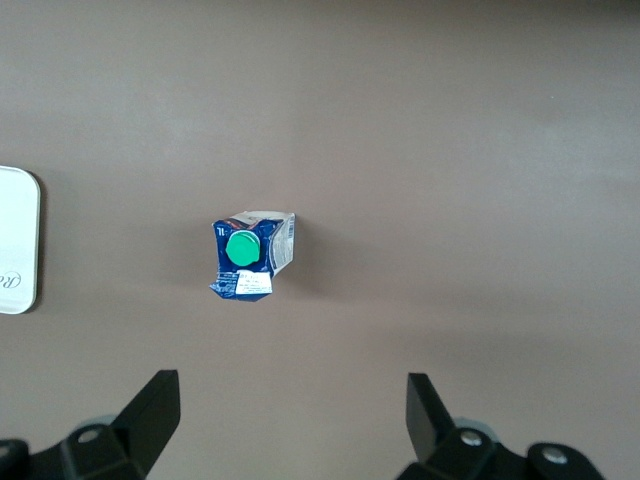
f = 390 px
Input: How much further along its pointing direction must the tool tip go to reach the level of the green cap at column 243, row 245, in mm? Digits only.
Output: 206
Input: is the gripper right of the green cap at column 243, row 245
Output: Yes.
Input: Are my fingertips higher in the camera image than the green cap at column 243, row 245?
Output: No.
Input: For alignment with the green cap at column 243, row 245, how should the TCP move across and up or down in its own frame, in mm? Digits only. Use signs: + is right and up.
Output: [-62, 32]
